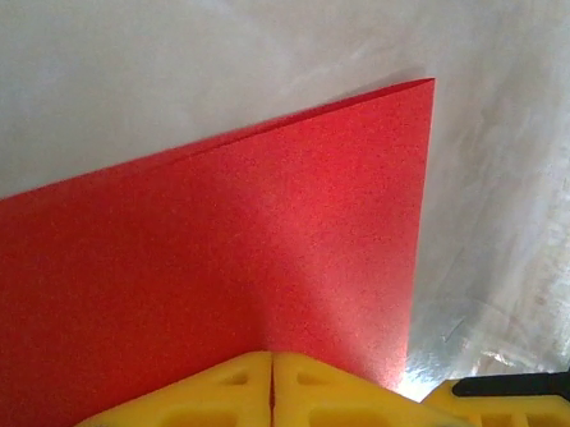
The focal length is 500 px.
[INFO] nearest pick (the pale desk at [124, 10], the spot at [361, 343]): The pale desk at [124, 10].
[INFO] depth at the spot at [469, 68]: 12.9 cm.
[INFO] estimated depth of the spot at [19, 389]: 6.0 cm.
